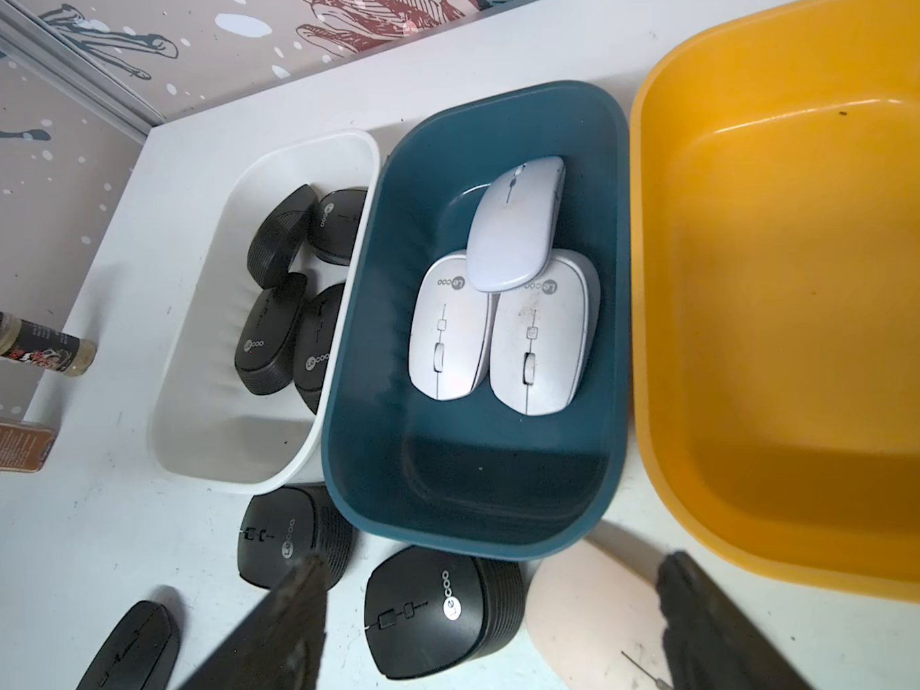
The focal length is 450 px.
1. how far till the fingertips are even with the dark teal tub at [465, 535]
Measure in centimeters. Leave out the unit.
8
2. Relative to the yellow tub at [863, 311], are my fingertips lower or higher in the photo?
lower
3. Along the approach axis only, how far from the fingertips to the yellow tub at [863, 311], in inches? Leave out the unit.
6
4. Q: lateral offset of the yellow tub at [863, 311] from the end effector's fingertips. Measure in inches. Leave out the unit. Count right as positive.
7
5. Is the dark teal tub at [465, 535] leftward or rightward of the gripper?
left
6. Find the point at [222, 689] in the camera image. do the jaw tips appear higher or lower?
higher
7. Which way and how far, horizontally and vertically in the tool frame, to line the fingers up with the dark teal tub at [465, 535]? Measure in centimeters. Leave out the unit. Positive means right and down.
[-1, 9]
